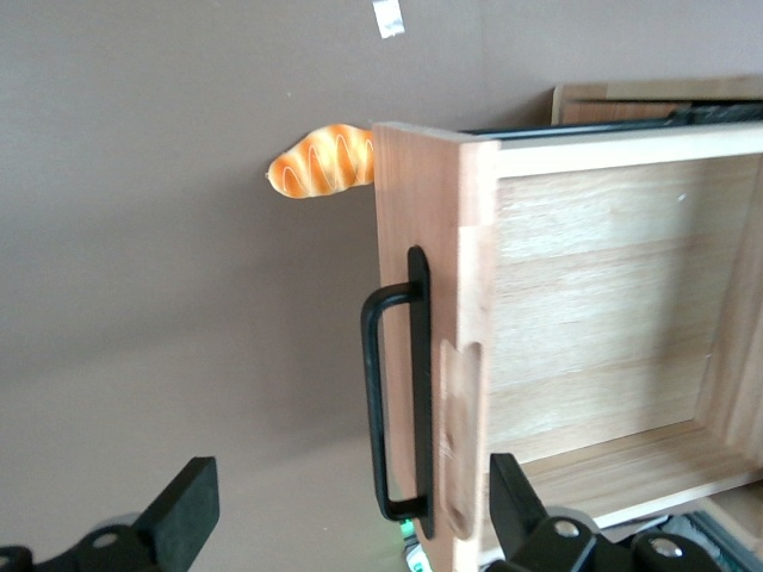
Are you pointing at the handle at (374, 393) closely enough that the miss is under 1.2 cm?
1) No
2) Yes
1) No
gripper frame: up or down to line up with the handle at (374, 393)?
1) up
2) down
2) down
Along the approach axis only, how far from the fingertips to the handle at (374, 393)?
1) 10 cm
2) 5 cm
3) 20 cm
1) 10 cm
